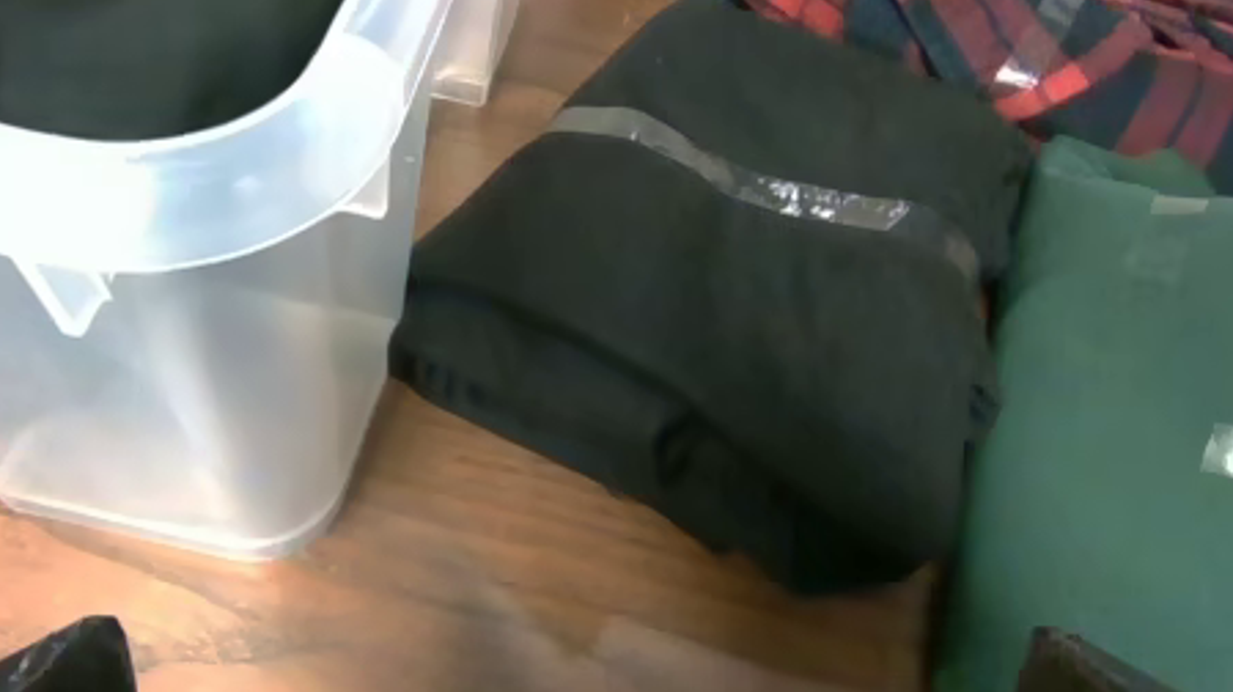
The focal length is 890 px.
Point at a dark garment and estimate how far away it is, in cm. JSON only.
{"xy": [723, 347], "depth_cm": 19.9}
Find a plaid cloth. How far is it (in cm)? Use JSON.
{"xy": [1198, 67], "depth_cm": 28.7}
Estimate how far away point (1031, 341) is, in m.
0.212
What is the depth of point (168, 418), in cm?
14.9
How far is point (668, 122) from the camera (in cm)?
24.4
